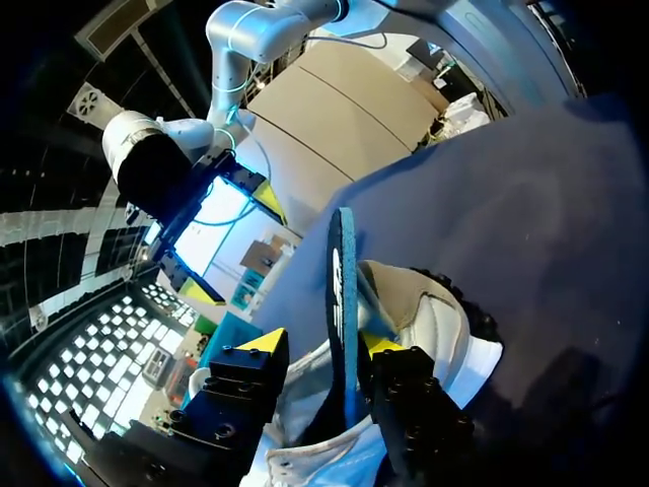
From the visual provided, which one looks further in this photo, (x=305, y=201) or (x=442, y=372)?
(x=305, y=201)

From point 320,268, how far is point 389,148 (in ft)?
7.20

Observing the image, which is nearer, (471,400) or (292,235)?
(471,400)

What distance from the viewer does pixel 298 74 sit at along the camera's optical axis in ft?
5.87

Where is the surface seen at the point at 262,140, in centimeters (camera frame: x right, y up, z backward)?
(-60.4, 107.9, -189.0)

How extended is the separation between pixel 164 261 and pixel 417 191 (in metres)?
0.38

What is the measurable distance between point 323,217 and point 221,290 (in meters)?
1.38

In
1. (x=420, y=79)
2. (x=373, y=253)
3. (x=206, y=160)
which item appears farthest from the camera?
(x=420, y=79)

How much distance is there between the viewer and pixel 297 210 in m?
2.12

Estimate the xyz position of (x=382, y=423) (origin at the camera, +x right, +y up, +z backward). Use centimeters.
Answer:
(2.2, -6.4, -5.7)

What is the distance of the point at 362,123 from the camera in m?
2.08

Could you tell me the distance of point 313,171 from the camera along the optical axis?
207.8cm

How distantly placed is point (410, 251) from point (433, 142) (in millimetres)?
2587

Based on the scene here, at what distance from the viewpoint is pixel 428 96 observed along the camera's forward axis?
2072 millimetres

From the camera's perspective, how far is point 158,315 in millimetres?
5417

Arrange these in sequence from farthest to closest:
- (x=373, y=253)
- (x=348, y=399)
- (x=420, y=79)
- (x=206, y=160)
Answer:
(x=420, y=79)
(x=373, y=253)
(x=206, y=160)
(x=348, y=399)

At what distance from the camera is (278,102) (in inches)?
72.28

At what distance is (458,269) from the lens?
18.2 cm

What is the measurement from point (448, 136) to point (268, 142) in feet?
6.12

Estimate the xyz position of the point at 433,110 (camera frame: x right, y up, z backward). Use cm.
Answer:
(151.9, 189.8, -219.8)

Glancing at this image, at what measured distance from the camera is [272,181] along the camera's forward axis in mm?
2001

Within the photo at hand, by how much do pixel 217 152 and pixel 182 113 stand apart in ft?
20.82

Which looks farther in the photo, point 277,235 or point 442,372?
point 277,235
